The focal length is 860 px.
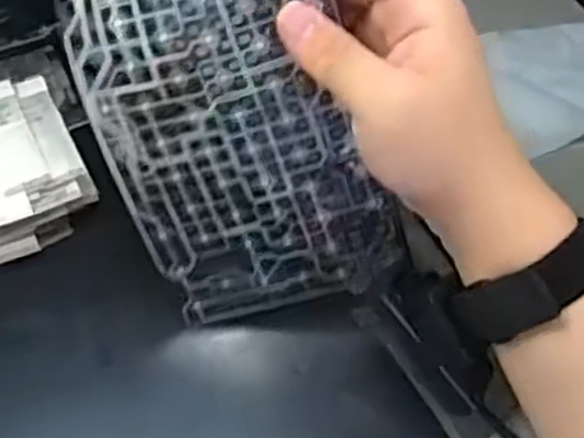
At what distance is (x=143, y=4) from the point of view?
34.9 centimetres

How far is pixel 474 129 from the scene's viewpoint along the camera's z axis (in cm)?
33.5

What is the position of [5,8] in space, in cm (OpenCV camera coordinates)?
(-15.1, -11.1, 44.5)

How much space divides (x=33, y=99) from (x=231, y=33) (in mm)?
186

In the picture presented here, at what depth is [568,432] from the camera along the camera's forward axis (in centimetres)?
35.4

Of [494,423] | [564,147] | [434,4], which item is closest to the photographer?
[434,4]

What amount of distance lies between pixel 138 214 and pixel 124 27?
0.311ft

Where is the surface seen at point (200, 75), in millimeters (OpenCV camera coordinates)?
(-39, -61, 359)

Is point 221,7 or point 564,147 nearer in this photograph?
point 221,7

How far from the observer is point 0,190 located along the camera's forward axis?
0.458 metres

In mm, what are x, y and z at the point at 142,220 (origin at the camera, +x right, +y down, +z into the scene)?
(-72, 1, 409)

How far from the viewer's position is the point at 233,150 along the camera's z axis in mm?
383

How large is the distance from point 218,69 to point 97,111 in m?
0.061

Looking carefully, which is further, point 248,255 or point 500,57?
point 500,57

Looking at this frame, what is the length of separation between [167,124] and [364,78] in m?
0.097

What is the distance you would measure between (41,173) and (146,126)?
0.116m

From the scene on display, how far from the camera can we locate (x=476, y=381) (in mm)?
401

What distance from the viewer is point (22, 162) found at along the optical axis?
0.466m

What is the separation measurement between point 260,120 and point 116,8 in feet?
0.254

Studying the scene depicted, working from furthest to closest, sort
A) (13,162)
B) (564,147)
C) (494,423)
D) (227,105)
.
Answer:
(564,147) → (13,162) → (494,423) → (227,105)

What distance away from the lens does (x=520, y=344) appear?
14.20 inches

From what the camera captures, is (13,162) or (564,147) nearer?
(13,162)

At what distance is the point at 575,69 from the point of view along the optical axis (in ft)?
1.888
